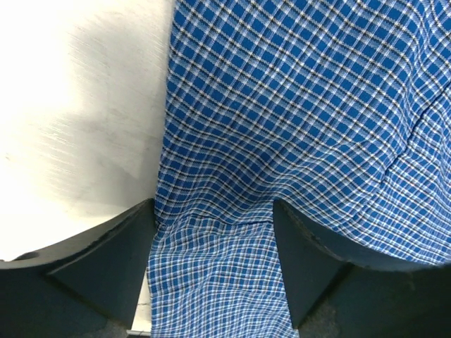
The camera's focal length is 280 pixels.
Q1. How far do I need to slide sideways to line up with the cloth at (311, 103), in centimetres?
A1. 4.3 centimetres right

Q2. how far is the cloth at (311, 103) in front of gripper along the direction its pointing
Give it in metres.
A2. ~0.020 metres

